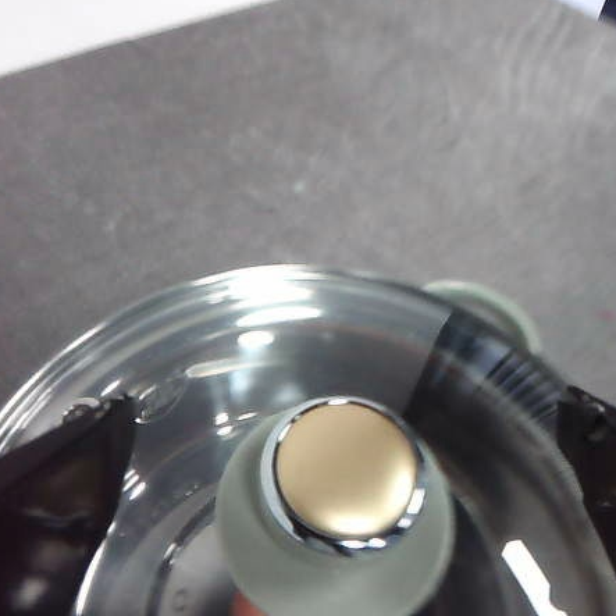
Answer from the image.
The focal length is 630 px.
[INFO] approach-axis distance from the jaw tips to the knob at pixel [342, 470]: 3.0cm.
